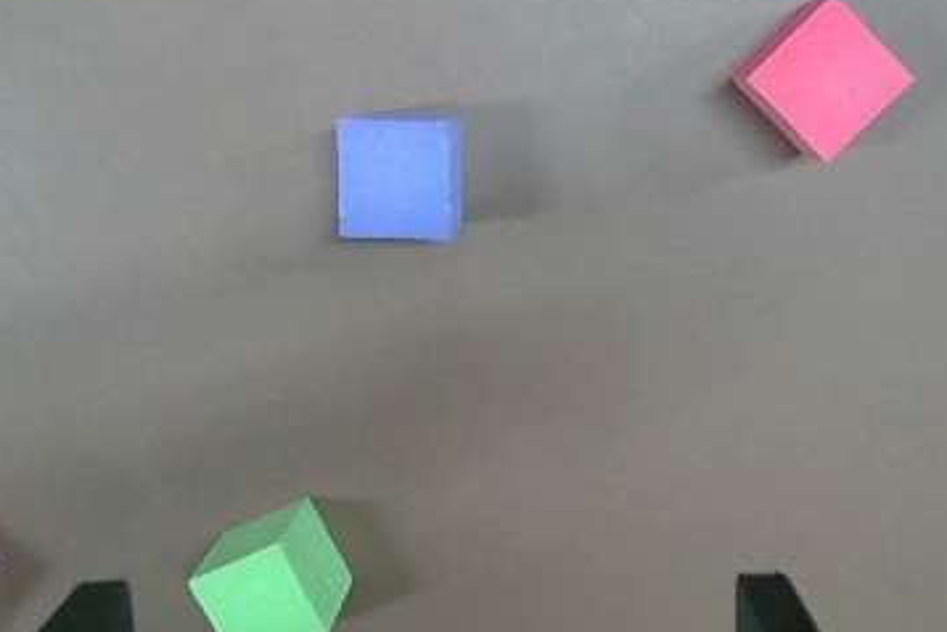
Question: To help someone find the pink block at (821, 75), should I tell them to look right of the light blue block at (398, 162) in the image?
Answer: yes

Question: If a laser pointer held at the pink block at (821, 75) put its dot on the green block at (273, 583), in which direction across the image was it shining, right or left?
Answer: left

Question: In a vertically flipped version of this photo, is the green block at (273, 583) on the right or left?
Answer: left

